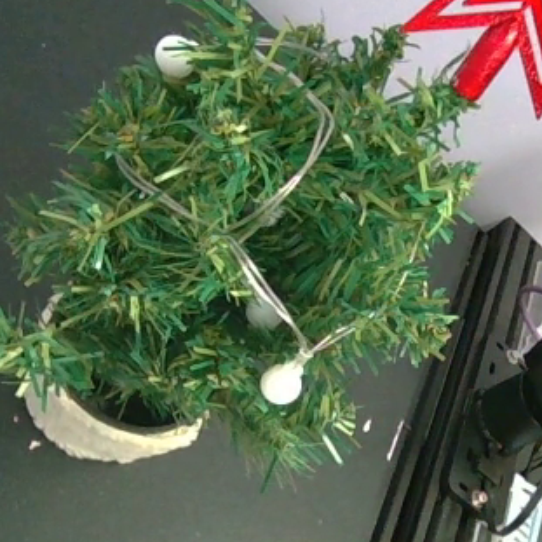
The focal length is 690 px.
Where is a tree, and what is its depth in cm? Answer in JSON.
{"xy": [173, 199], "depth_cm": 21.9}
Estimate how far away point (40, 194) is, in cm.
45.7
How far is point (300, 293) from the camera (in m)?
0.269
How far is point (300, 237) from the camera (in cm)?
28.4
